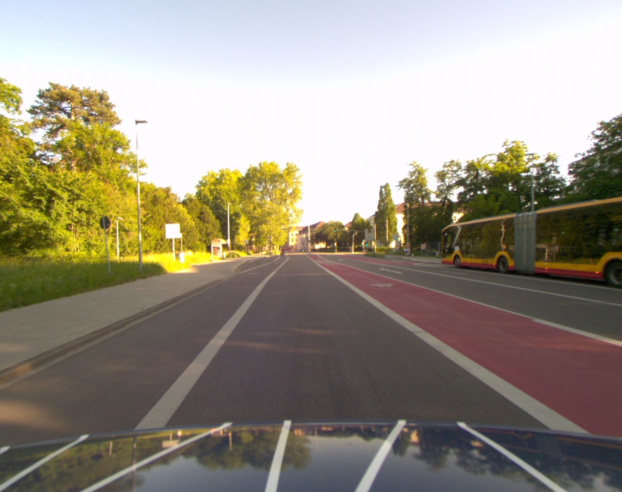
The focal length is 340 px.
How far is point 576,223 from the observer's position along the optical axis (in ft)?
47.7

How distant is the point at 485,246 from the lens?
2458 centimetres

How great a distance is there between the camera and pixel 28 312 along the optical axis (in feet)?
28.0

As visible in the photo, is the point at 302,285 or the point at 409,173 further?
the point at 409,173

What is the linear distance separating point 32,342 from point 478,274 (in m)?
20.4

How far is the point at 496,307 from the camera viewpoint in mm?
9092

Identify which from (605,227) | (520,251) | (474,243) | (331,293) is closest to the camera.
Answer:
(331,293)

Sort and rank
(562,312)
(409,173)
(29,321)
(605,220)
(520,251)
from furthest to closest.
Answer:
(409,173) → (520,251) → (605,220) → (562,312) → (29,321)

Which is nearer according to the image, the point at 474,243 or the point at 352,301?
the point at 352,301

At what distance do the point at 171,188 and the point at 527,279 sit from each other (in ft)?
247

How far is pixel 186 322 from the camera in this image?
769cm

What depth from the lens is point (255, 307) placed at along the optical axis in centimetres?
956

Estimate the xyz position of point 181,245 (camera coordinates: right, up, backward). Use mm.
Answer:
(-30110, 82, -75301)

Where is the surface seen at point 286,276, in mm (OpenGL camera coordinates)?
(-1566, -1766, -19621)

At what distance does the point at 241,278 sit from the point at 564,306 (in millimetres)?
14470

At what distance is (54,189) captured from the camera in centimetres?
2504

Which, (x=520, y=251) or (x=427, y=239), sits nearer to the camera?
(x=520, y=251)

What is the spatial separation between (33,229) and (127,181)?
1403 cm

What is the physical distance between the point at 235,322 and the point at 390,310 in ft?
12.8

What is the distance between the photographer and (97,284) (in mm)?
12948

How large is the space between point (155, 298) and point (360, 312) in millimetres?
7034

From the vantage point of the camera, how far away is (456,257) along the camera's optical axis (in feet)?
81.3

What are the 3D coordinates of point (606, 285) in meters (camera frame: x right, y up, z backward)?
(11.80, -1.62, -14.53)
